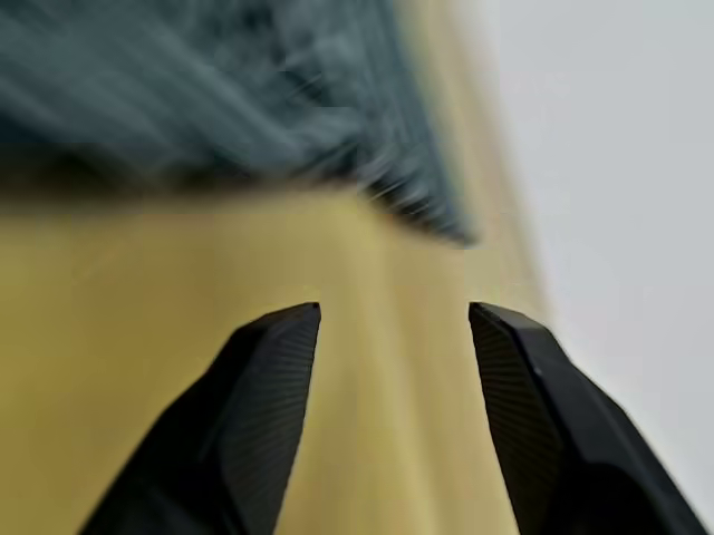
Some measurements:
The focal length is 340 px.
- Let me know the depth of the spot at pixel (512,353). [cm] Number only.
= 6.8
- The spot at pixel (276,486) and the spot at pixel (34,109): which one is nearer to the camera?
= spot at pixel (276,486)
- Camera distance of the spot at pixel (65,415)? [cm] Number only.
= 9.5
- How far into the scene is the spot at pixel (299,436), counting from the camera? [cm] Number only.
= 8.2
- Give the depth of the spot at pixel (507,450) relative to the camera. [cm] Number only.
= 7.1
